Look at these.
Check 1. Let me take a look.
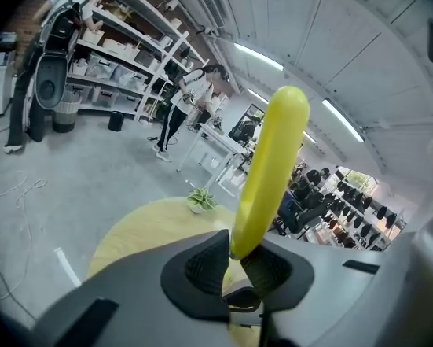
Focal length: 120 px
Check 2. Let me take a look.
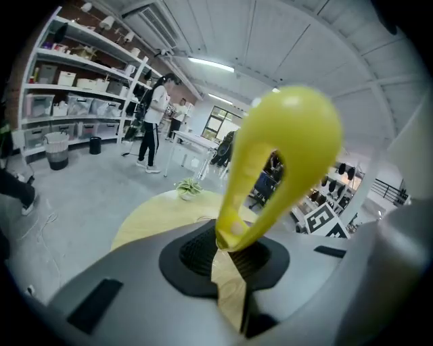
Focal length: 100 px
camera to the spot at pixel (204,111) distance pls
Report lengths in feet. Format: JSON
{"estimate_ft": 13.4}
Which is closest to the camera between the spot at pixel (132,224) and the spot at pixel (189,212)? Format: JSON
{"estimate": "spot at pixel (132,224)"}
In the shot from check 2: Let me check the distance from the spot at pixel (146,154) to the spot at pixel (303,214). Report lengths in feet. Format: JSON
{"estimate_ft": 14.6}
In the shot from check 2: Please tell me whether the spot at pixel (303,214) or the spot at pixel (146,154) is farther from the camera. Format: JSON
{"estimate": "spot at pixel (303,214)"}
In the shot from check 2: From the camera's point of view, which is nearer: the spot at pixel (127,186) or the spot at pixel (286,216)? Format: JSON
{"estimate": "spot at pixel (127,186)"}
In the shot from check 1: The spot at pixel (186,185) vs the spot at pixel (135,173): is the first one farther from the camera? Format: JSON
{"estimate": true}
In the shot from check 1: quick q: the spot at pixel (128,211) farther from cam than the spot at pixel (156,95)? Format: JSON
{"estimate": false}
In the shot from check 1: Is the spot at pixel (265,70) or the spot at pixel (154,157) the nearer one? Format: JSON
{"estimate": "spot at pixel (154,157)"}
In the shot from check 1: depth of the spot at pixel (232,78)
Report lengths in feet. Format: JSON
{"estimate_ft": 11.9}
